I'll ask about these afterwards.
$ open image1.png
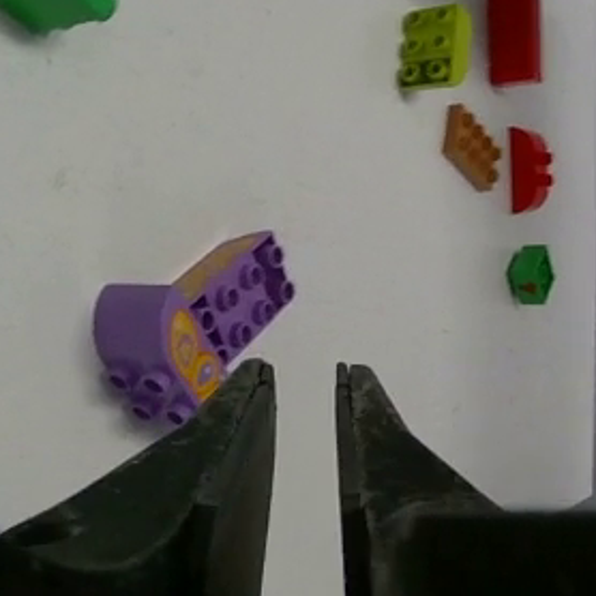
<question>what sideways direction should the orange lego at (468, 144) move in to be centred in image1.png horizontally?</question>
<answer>left</answer>
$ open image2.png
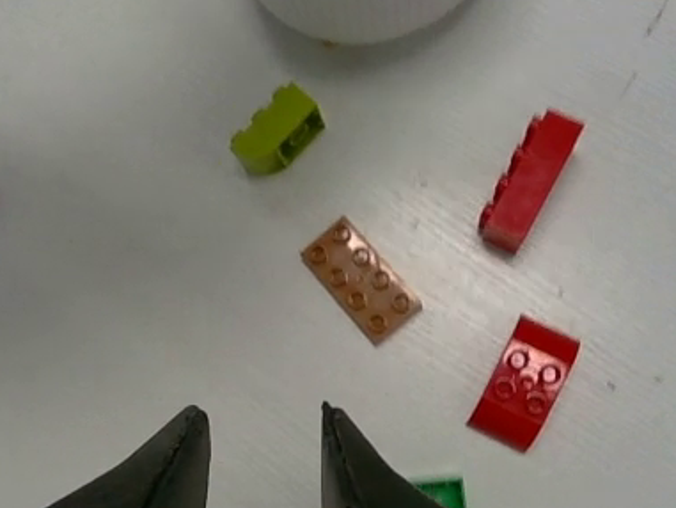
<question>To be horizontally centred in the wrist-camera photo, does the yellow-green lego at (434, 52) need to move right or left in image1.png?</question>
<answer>left</answer>
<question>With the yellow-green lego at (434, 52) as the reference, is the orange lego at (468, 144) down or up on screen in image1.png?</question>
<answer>down</answer>
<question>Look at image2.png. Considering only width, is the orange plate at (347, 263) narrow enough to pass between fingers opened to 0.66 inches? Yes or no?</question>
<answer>no</answer>
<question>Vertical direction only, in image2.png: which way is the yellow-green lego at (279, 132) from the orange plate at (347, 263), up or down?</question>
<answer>up</answer>
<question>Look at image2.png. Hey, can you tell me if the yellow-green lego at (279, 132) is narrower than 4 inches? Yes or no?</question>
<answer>yes</answer>
